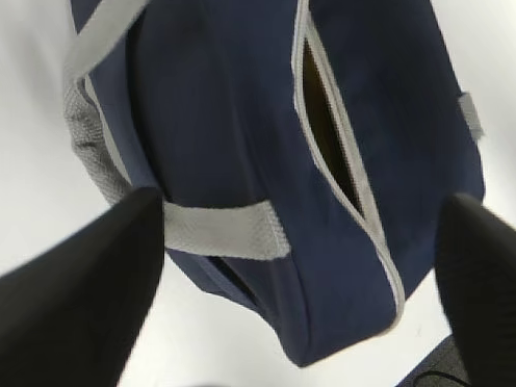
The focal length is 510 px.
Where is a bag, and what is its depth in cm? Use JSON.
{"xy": [259, 70], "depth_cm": 16.7}
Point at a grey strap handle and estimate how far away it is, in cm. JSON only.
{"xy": [246, 231], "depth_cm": 17.0}
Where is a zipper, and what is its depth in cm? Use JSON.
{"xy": [367, 220], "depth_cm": 19.8}
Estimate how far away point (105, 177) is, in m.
0.244
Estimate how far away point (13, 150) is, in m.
0.330
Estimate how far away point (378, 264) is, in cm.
19.8
